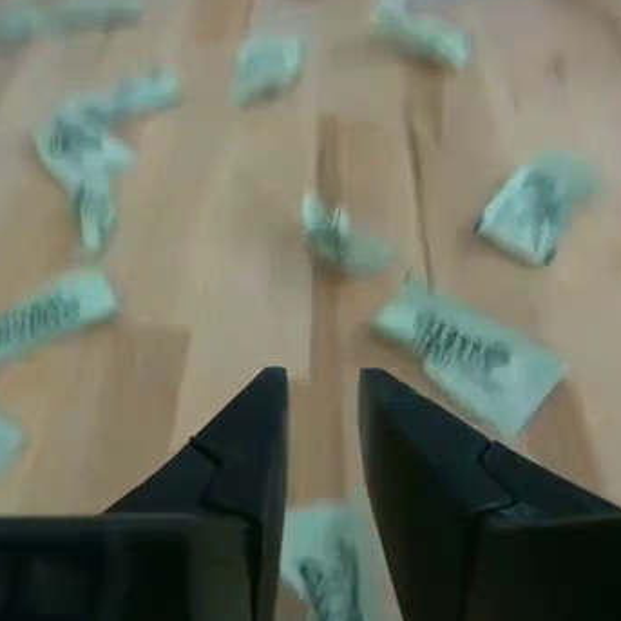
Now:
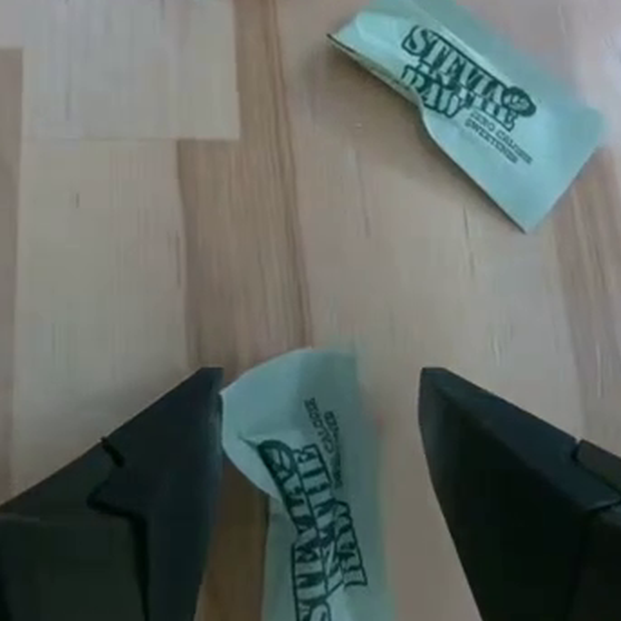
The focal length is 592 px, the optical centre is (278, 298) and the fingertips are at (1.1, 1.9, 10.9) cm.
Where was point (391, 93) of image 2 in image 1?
[407, 353]
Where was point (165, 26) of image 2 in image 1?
[271, 316]
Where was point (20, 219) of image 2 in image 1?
[175, 421]
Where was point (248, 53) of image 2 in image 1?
[318, 332]
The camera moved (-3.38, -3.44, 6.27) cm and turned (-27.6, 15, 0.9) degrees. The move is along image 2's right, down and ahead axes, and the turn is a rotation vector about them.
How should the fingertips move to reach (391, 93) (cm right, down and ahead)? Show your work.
In image 1: (407, 353)
Lens distortion: small
With the camera's turn undone = (407, 353) rotated by (27.6, -15, -0.9) degrees = (249, 55)
Shift in x = 249 - 391 = -142 px
Pixels from centre = 249 - 278 = -29 px
Depth = (focal length * move right - pixels from centre * move ahead) / shift = (592 * (-3.38) - (-29) * 6.27) / (-142) = (-2000.96 - (-181.83)) / (-142) = -1819.13 / (-142) = 12.8 cm
Right of the camera = (x - centre x) * depth / focal length = (391 - 278) * 12.8 / 592 = 2.4 cm
Down from the camera = (y - centre y) * depth / focal length = (93 - 298) * 12.8 / 592 = -4.4 cm
Offset = (right, down, depth) - fingertips = (2.4, -4.4, 12.8) - (1.1, 1.9, 10.9) = (1.3, -6.3, 1.9) cm
Between the fingers? no
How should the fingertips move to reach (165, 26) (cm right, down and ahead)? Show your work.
In image 1: (271, 316)
Lens distortion: small
With the camera's turn undone = (271, 316) rotated by (27.6, -15, -0.9) degrees = (96, 5)
Shift in x = 96 - 165 = -69 px
Pixels from centre = 96 - 278 = -182 px
Depth = (focal length * move right - pixels from centre * move ahead) / shift = (592 * (-3.38) - (-182) * 6.27) / (-69) = (-2000.96 - (-1141.14)) / (-69) = -859.82 / (-69) = 12.5 cm
Right of the camera = (x - centre x) * depth / focal length = (165 - 278) * 12.5 / 592 = -2.4 cm
Down from the camera = (y - centre y) * depth / focal length = (26 - 298) * 12.5 / 592 = -5.7 cm
Offset = (right, down, depth) - fingertips = (-2.4, -5.7, 12.5) - (1.1, 1.9, 10.9) = (-3.5, -7.6, 1.6) cm
Between the fingers? no
